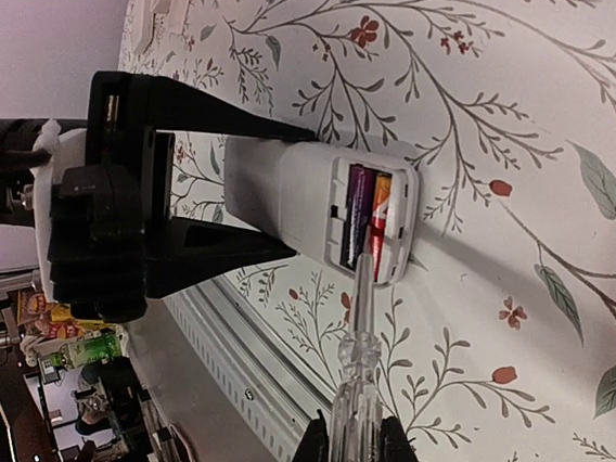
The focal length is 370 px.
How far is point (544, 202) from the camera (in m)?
0.109
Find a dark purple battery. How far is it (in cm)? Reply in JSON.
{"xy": [362, 177], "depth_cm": 14.2}
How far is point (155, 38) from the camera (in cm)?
35.0
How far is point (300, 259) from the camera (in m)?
0.204
